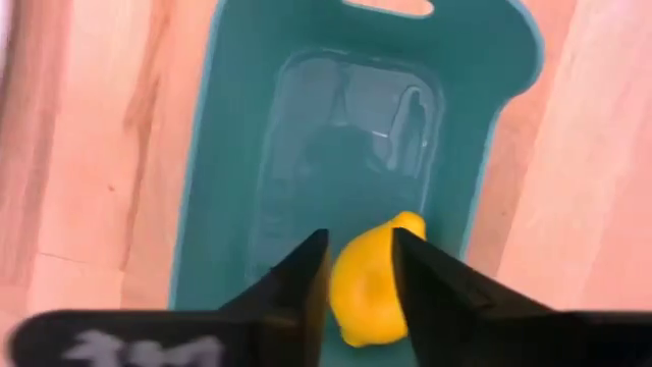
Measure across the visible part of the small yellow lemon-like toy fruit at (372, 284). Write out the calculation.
Real size ~ 5.5 cm
Edges: (360, 347), (384, 223)
Size in pixels = sqrt((384 - 360)**2 + (347 - 223)**2) = 126 px
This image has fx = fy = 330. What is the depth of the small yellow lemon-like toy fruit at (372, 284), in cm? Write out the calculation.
Distance from the camera = focal length * real size / size in pixels = 330 * 5.5 / 126 = 14.4 cm
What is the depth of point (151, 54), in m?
0.17
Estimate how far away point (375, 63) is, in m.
0.17
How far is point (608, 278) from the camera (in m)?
0.18
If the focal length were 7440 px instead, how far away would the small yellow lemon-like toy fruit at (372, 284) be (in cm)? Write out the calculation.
Distance from the camera = focal length * real size / size in pixels = 7440 * 5.5 / 126 = 324.8 cm
